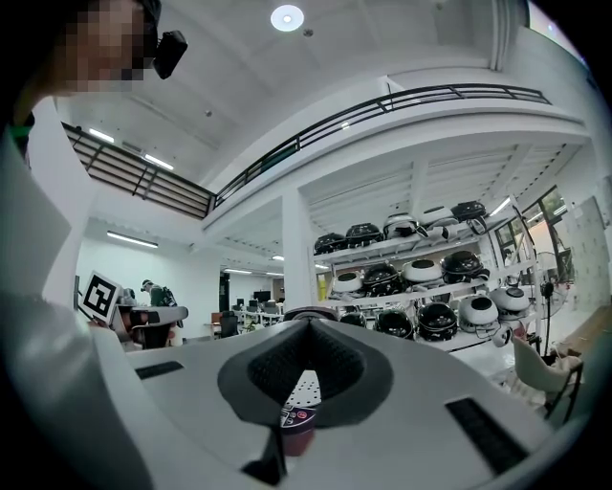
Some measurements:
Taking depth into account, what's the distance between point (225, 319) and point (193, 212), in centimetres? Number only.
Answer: 283.6
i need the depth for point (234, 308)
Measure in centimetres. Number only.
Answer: 548.9
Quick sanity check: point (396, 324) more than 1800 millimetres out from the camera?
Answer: nope
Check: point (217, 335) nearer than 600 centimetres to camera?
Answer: yep
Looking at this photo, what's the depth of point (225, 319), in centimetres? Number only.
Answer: 340.8
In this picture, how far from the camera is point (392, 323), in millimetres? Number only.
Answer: 1036
